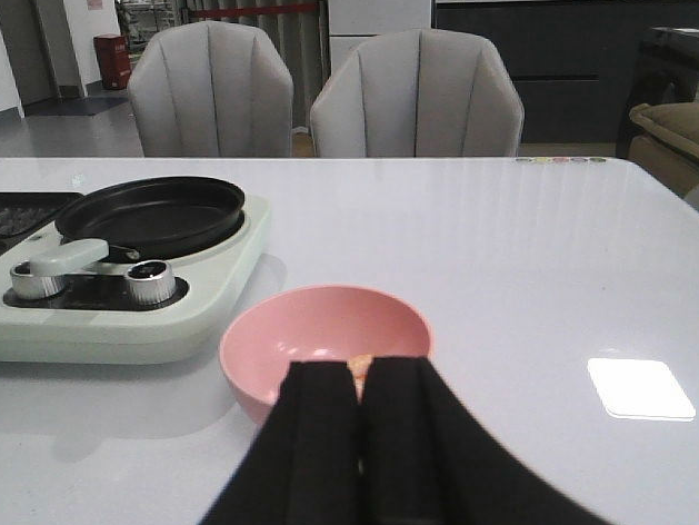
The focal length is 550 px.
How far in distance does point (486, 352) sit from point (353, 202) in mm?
341

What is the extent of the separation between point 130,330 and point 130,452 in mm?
75

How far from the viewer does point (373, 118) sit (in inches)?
51.44

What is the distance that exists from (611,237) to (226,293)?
0.432 metres

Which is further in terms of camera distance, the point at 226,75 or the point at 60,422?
the point at 226,75

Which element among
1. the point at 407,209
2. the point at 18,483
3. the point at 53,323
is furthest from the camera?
the point at 407,209

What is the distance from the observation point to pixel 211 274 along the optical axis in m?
0.420

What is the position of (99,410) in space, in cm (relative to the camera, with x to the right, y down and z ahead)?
(-16.9, 10.0, 37.5)

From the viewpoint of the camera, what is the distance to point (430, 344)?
333mm

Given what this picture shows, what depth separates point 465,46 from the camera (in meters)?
1.256

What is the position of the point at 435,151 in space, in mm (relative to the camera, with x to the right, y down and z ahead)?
(206, -266, 1312)

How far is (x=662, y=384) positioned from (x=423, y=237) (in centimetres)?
28.8

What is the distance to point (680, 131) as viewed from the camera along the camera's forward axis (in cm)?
137.4

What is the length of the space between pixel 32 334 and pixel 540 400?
0.345m

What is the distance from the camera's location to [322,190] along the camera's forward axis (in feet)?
2.504

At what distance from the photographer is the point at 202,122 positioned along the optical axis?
1.747m

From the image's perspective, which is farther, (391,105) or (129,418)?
(391,105)

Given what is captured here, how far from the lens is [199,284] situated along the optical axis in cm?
40.6

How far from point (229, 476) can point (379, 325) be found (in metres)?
0.138

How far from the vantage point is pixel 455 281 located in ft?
1.718

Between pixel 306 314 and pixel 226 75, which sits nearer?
pixel 306 314

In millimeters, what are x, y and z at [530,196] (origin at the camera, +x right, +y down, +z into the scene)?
(238, -87, 721)

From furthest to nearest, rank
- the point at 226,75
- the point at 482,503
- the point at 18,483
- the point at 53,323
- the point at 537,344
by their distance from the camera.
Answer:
the point at 226,75 → the point at 537,344 → the point at 53,323 → the point at 18,483 → the point at 482,503
